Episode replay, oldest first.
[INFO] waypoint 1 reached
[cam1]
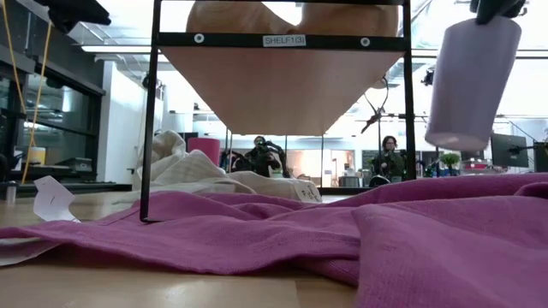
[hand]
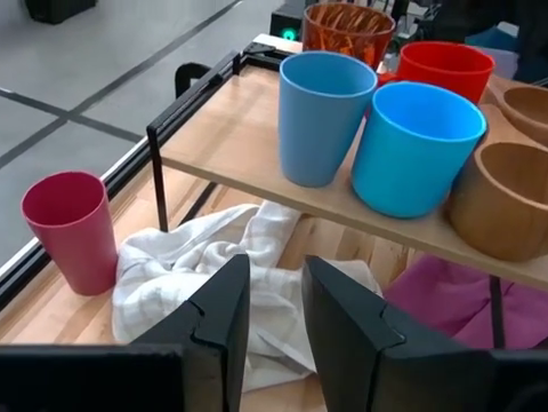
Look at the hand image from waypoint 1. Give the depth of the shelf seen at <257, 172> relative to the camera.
Approximately 0.363 meters.

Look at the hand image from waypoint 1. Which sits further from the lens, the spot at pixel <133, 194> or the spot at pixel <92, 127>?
Farther: the spot at pixel <92, 127>

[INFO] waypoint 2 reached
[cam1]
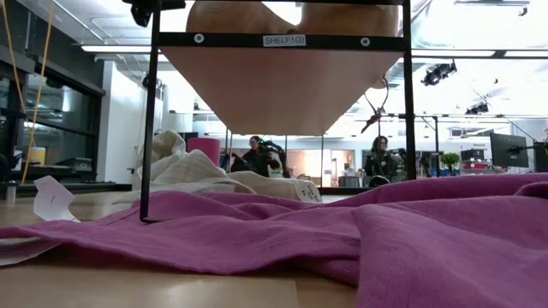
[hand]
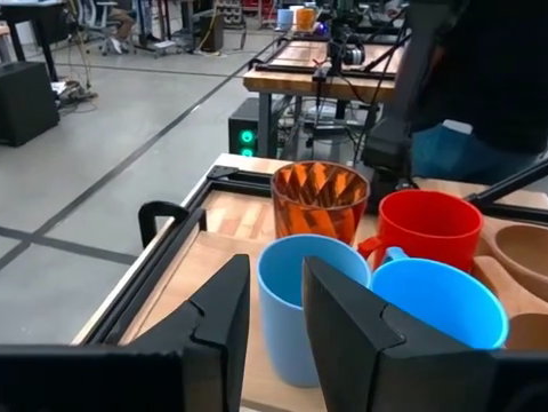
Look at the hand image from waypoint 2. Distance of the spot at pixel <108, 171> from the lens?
Around 2.781 meters.

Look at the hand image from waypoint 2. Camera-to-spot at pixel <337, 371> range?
Roughly 0.077 meters from the viewpoint.

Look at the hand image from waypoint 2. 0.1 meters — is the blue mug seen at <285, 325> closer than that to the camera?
no

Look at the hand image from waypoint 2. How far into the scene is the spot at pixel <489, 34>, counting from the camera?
I'd say 0.663 meters.

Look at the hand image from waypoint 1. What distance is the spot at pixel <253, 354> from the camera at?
0.353 meters.

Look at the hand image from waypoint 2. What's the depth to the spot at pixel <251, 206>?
Close to 0.788 meters.

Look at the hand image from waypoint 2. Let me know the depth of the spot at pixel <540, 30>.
0.643 meters from the camera.

